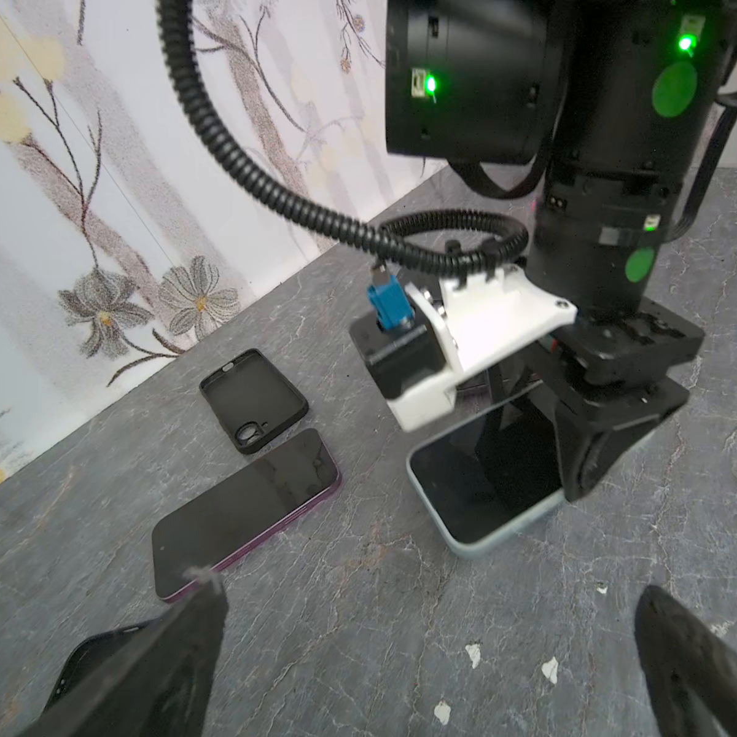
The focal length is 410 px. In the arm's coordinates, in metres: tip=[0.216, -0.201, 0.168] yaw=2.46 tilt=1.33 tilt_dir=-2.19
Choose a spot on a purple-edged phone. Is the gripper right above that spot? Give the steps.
Purple-edged phone: pixel (204, 535)
Going straight down, the gripper lands: below the picture
Gap right in the picture: about -0.214 m
Gap up in the picture: about 0.123 m
Picture right, in the arm's axes = (cos(yaw), sin(yaw)) = (cos(2.46), sin(2.46)) = (-0.777, 0.630)
Picture up, in the arm's axes = (-sin(yaw), cos(yaw)) = (-0.630, -0.777)
Move = gap right * picture right + gap up * picture up = -0.214 * (-0.777, 0.630) + 0.123 * (-0.630, -0.777) = (0.089, -0.230) m
Target = tip + move = (0.216, -0.201) + (0.089, -0.230) = (0.305, -0.431) m
Distance to move = sqrt(0.089^2 + (-0.230)^2) = 0.247 m
Lined up (within 0.02 m)? 0.247 >= 0.02, so no
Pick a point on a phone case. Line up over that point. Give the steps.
Phone case: pixel (257, 403)
Going straight down, the gripper lands: below the picture
Gap right in the picture: about -0.216 m
Gap up in the picture: about 0.259 m
Picture right, in the arm's axes = (cos(yaw), sin(yaw)) = (cos(2.46), sin(2.46)) = (-0.777, 0.630)
Picture up, in the arm's axes = (-sin(yaw), cos(yaw)) = (-0.630, -0.777)
Move = gap right * picture right + gap up * picture up = -0.216 * (-0.777, 0.630) + 0.259 * (-0.630, -0.777) = (0.005, -0.337) m
Target = tip + move = (0.216, -0.201) + (0.005, -0.337) = (0.221, -0.538) m
Distance to move = sqrt(0.005^2 + (-0.337)^2) = 0.337 m
Lined up to begin with (within 0.02 m)? 0.337 >= 0.02, so no
